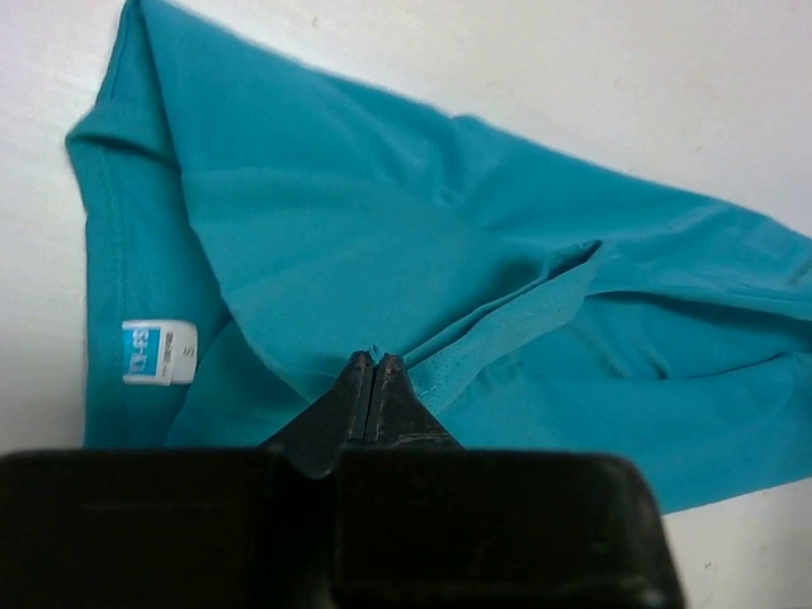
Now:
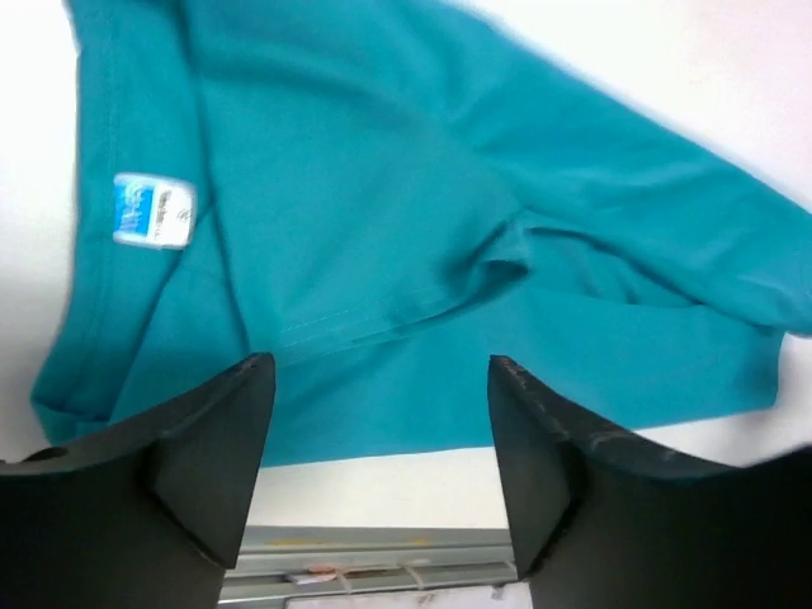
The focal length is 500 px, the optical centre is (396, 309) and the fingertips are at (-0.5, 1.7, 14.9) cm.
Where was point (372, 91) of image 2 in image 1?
[368, 191]
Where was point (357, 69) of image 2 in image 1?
[349, 175]
